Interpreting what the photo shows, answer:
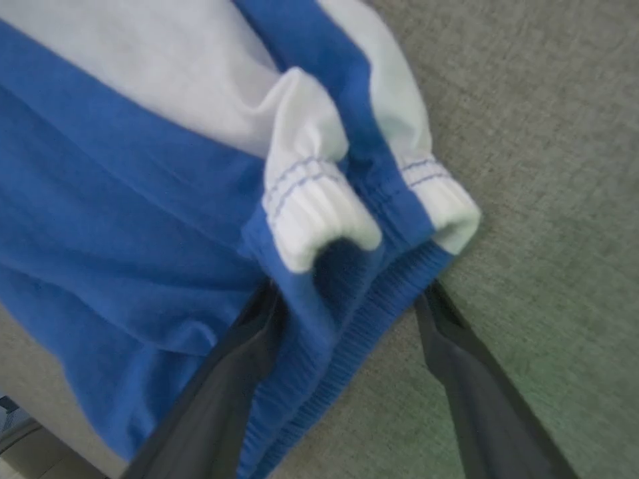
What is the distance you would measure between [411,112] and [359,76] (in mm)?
14

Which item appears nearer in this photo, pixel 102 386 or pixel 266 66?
pixel 266 66

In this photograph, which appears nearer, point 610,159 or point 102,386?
point 610,159

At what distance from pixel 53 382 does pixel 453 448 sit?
6.04 inches

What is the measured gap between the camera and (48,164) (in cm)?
10.2

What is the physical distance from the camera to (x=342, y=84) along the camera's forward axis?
3.04 inches

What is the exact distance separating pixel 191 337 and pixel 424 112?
3.51 inches

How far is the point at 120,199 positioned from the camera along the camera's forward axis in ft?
0.329

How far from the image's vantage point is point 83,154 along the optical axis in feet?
0.330

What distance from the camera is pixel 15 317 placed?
0.117m

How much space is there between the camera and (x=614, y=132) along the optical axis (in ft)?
0.236

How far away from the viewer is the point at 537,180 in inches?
3.05

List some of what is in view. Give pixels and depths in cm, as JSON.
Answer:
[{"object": "ribbed waistband", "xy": [353, 339], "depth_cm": 9.5}]

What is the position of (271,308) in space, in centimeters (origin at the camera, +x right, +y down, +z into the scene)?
(-1.2, 1.8, 8.7)

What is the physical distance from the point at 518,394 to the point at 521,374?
0.034m

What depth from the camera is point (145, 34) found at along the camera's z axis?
87mm

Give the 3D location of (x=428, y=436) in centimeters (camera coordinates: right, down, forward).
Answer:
(3.4, 6.1, 9.8)
